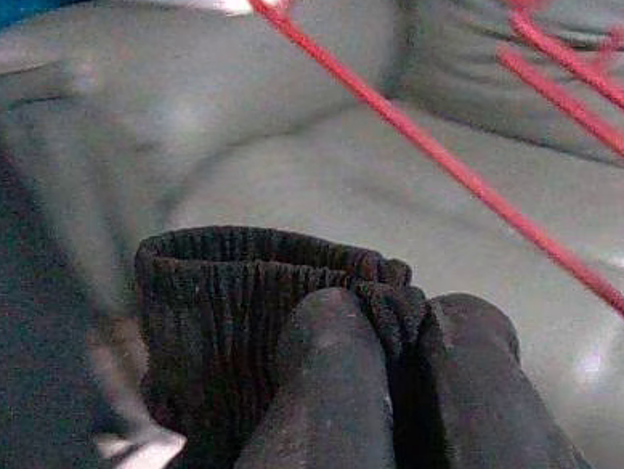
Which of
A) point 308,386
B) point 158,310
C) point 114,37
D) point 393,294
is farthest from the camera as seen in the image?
point 114,37

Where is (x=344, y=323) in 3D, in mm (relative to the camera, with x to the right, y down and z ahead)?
(4, 12, 82)

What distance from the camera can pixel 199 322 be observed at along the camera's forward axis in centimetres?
12.4

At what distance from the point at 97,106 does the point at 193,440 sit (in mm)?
764

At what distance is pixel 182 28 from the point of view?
2.911ft

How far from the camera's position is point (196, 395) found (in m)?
0.127

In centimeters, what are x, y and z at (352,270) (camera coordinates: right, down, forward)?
(0.8, 0.7, 12.5)

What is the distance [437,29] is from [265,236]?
943 mm

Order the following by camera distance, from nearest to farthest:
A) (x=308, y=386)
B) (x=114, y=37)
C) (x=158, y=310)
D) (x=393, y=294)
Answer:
(x=308, y=386), (x=393, y=294), (x=158, y=310), (x=114, y=37)

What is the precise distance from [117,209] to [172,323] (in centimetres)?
82.9

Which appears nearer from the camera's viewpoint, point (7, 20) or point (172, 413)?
point (172, 413)

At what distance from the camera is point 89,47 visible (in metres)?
0.850

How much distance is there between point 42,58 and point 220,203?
1.054 ft

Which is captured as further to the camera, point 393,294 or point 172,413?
point 172,413

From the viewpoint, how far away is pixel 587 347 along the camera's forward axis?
1.907 feet

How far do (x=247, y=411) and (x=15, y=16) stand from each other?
1.030m

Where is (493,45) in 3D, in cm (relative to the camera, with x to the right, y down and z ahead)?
(26.7, -27.5, 95.8)

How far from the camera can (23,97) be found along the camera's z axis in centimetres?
94.4

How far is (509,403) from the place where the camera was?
0.065 meters

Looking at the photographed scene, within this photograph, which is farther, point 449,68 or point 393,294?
point 449,68

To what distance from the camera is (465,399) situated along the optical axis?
0.065m

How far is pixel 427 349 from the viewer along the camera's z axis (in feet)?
0.260
